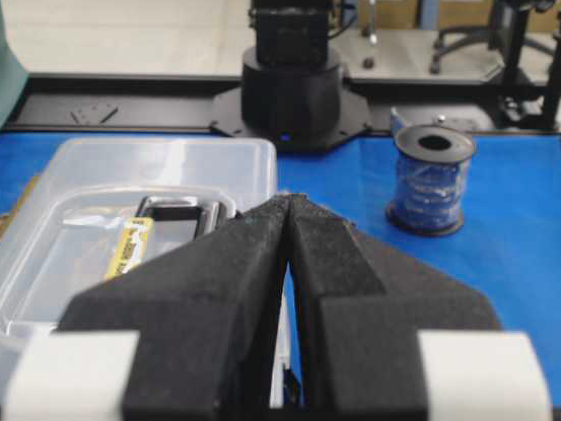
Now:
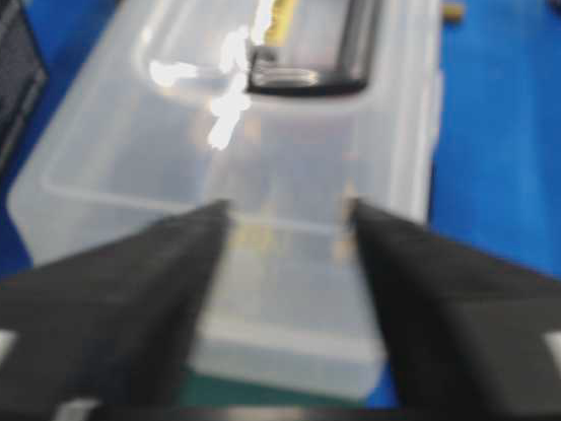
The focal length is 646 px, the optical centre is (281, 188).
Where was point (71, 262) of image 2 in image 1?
on the gripper
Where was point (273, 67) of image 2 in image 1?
hidden
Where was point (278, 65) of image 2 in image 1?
hidden
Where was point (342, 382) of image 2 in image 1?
out of view
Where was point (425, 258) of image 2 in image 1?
on the gripper
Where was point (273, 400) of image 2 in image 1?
out of view
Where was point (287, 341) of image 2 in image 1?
out of view
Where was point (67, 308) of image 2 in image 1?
on the gripper
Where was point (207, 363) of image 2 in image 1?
out of view
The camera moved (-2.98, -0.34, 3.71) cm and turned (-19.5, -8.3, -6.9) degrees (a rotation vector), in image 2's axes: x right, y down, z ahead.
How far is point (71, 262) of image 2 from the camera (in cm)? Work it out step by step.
Match in image 1: it moves with the camera, so can't triangulate
Depth by eye ≈ 11.1 cm
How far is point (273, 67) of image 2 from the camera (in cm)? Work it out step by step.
Match in image 1: hidden, so can't triangulate
Depth by eye ≈ 48.3 cm
